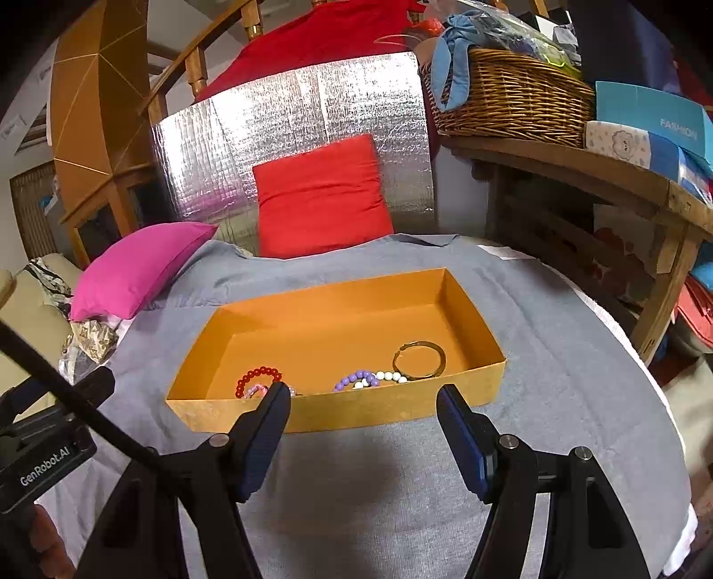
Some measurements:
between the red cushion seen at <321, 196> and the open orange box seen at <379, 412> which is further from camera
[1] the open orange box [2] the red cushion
2
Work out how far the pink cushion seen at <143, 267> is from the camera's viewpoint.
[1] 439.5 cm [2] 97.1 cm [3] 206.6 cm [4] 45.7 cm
4
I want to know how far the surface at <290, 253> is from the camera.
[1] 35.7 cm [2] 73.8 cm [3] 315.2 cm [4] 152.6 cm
2
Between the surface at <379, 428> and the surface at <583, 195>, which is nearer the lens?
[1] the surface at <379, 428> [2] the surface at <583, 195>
1
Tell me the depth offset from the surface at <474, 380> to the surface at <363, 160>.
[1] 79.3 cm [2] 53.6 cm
2
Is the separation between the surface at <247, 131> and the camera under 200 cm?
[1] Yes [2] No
1
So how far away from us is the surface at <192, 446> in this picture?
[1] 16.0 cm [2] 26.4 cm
2
